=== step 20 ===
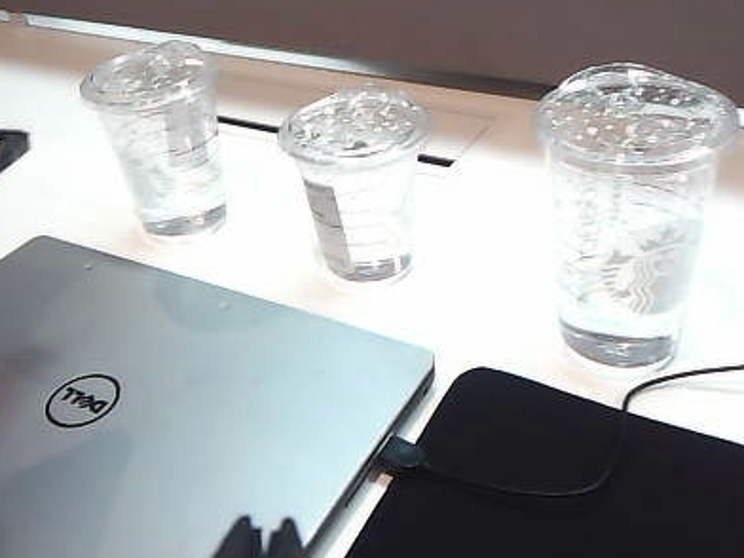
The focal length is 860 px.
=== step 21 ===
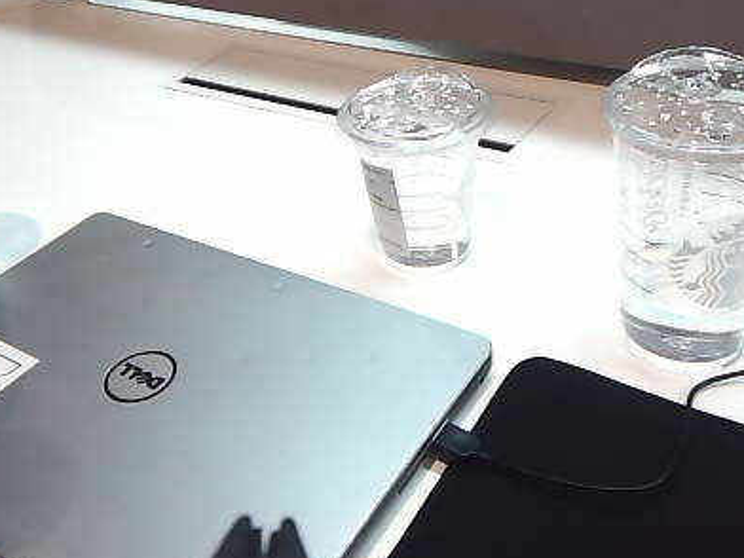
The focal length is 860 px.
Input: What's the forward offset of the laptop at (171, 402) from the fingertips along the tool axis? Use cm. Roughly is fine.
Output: 28
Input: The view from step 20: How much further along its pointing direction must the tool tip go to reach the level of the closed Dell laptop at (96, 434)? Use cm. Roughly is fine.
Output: 26
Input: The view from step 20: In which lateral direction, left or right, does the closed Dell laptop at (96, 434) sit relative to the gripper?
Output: left
